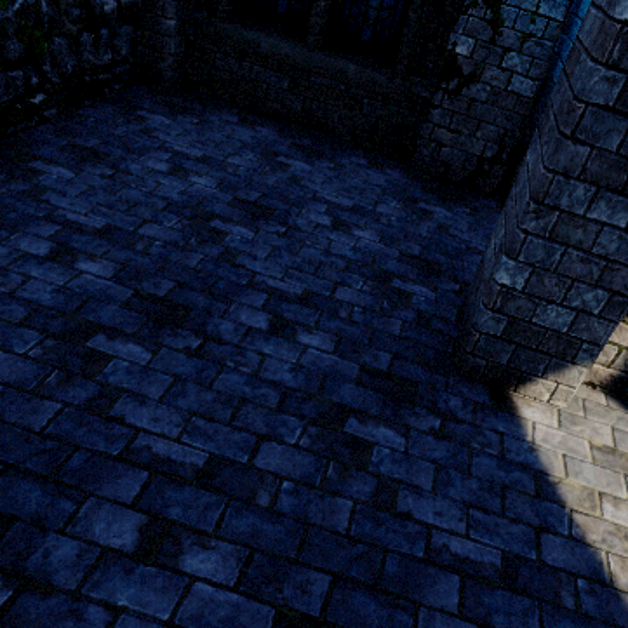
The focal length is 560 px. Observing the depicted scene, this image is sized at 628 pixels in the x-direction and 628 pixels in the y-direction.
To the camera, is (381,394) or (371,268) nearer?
(381,394)

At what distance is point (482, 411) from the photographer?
3418mm

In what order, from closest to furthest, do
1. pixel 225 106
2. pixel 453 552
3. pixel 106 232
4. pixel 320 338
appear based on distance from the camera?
pixel 453 552, pixel 320 338, pixel 106 232, pixel 225 106

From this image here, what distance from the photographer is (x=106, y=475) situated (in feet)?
9.01

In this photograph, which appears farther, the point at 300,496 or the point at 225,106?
the point at 225,106

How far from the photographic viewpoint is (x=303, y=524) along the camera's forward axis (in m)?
2.70

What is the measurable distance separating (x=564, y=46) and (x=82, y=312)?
4728 mm

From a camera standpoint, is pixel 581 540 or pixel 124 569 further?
pixel 581 540

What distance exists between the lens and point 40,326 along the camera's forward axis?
337 centimetres

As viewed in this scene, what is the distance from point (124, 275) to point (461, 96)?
3709 millimetres

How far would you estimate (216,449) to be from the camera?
2933 millimetres

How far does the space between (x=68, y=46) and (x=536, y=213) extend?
4.59 m

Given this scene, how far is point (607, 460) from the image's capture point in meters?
3.28

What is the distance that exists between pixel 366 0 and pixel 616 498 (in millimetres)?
5310

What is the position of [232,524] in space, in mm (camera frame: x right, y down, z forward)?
(-335, 916, 2653)

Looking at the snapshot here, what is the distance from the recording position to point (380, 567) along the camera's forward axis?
2.59 meters

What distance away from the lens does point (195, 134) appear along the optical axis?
223 inches

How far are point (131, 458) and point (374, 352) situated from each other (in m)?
1.56

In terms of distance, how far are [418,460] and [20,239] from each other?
2.92 metres

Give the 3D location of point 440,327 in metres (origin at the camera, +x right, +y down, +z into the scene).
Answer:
(0.94, 0.09, 3.99)

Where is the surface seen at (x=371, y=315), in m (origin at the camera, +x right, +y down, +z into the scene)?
(0.43, 0.00, 3.95)

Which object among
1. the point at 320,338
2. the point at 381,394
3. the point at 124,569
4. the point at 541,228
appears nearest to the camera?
the point at 124,569

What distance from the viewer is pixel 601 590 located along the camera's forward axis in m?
2.64
